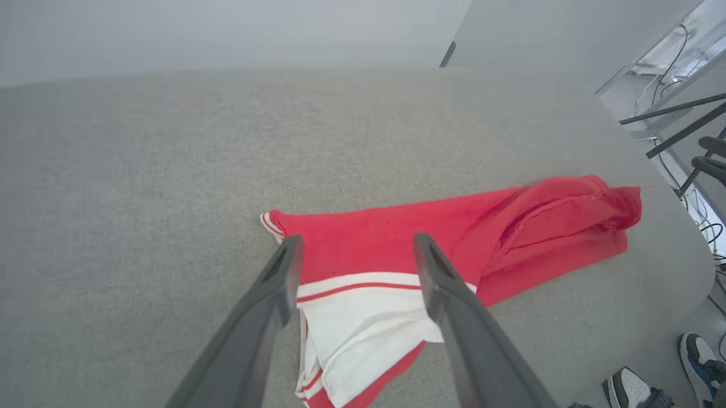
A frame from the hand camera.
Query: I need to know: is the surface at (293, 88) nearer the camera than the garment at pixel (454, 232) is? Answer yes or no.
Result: no
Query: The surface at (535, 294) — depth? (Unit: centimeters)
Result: about 31.1 cm
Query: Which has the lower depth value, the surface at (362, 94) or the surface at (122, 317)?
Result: the surface at (122, 317)
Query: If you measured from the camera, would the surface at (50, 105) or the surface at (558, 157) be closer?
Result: the surface at (50, 105)
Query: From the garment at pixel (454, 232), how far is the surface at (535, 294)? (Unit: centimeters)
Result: about 11.4 cm
